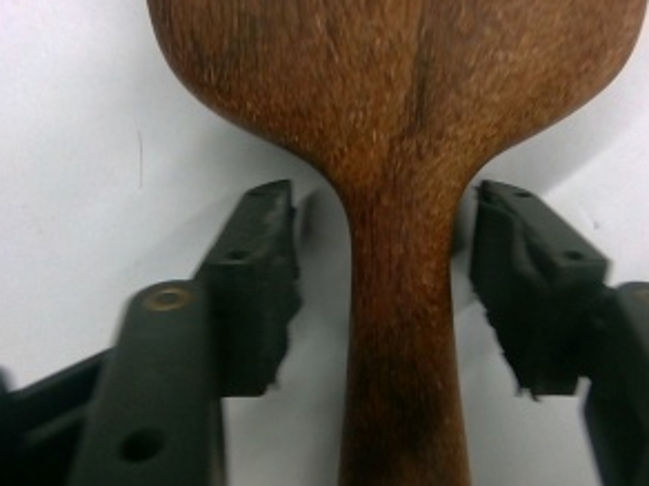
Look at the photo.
pixel column 396, row 78 camera range = 70 mm
more remote of the handle at column 405, row 340 and pixel column 303, row 298 = Pixel column 303, row 298
3D distance between the handle at column 405, row 340 and pixel column 594, row 21 = 55 mm
pixel column 532, row 451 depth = 108 mm
camera range to pixel column 503, row 191 = 89 mm
d(pixel column 303, row 298, pixel column 396, row 78) = 57 mm
estimated 3D distance, pixel column 627, row 456 to pixel column 532, row 451 = 56 mm
pixel column 594, row 21 distance from lens = 67 mm
